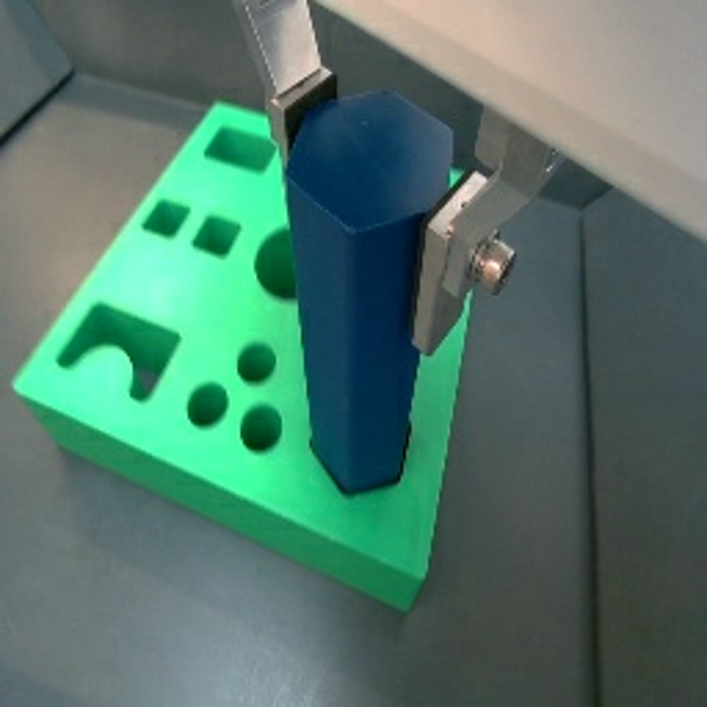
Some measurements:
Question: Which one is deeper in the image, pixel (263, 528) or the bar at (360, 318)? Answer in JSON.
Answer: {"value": "pixel (263, 528)"}

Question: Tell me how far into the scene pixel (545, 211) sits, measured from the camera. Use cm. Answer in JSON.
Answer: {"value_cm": 38.6}

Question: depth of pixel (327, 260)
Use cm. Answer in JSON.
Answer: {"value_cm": 12.7}

